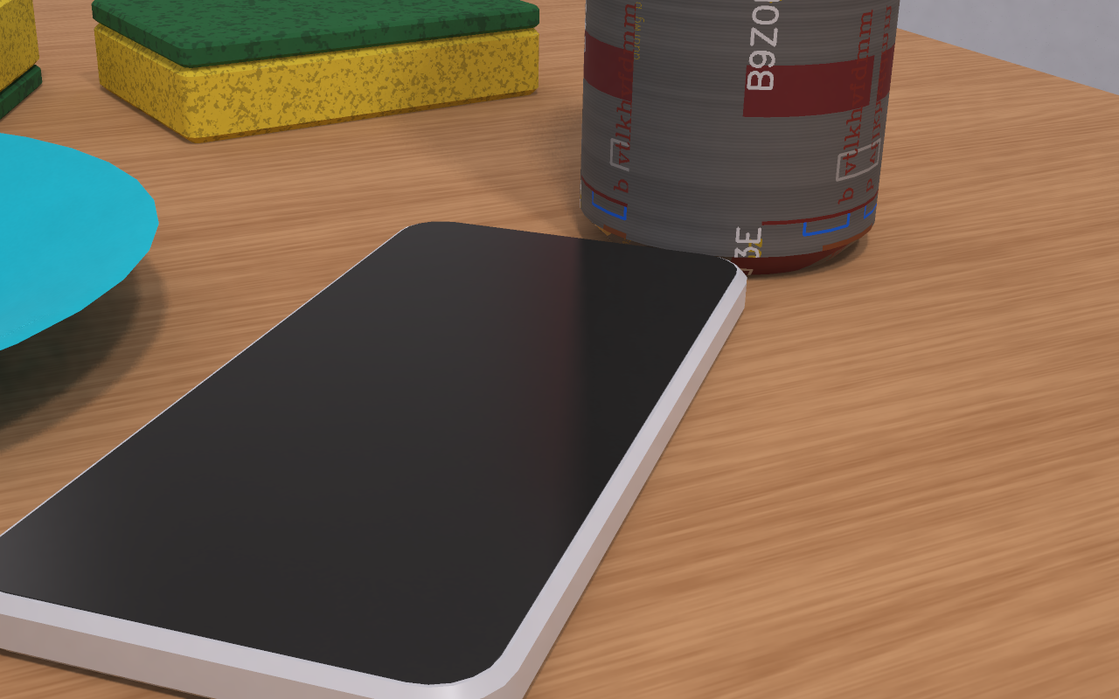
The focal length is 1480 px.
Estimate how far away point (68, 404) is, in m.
0.239
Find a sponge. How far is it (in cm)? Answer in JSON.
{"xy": [309, 59], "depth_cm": 38.7}
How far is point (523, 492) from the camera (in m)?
0.200
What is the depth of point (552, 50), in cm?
48.8
